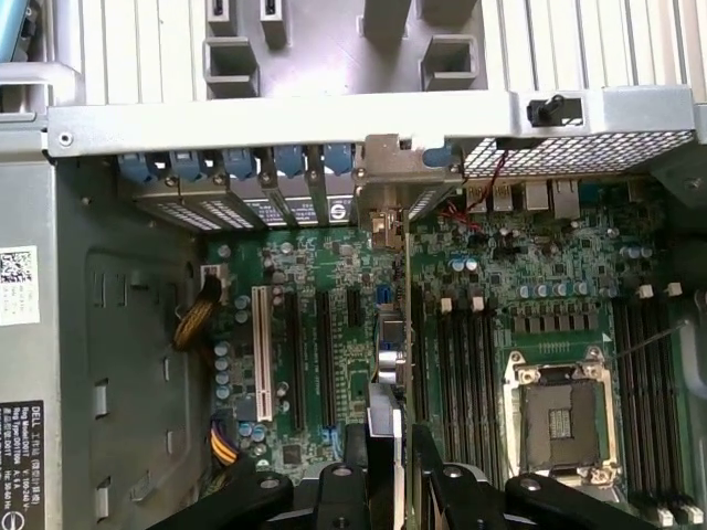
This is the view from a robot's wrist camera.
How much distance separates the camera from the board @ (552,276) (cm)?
approximately 30.1 cm
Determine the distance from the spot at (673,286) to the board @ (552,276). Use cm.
approximately 7.5 cm
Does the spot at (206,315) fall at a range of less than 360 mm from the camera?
yes
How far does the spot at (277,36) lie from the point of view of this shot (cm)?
approximately 31.0 cm
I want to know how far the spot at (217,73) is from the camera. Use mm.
approximately 296 mm
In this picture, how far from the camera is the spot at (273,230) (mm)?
approximately 298 mm
